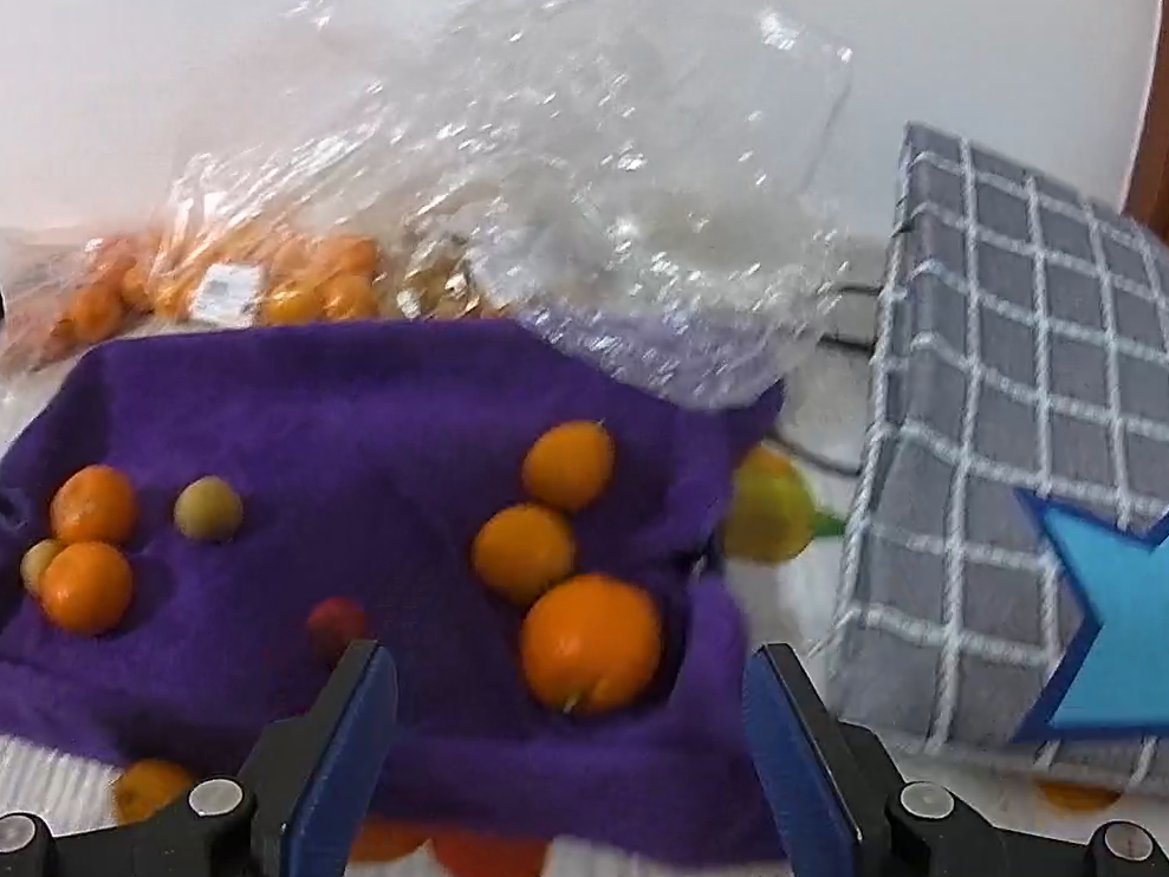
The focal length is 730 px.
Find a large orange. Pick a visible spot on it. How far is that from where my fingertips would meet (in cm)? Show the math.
Where the fingertips would meet: at (572, 670), depth ≈ 12.9 cm
Large orange: at (592, 644), depth ≈ 20.5 cm
Ahead = object depth − fingertip depth = 20.5 − 12.9 = 7.6 cm
Right of the fingertips ≈ 0.6 cm
Down from the fingertips ≈ 1.4 cm
Total distance = √(ahead² + right² + down²) = √(7.6² + 0.6² + 1.4²) = 7.8 cm
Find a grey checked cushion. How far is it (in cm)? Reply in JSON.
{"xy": [1086, 400], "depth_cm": 26.5}
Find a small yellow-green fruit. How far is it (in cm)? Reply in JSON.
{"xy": [208, 508], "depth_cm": 27.4}
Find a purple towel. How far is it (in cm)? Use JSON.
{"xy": [365, 435], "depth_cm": 32.6}
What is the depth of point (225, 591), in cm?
26.7
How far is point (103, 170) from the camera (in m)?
0.452
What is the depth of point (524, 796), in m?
0.187
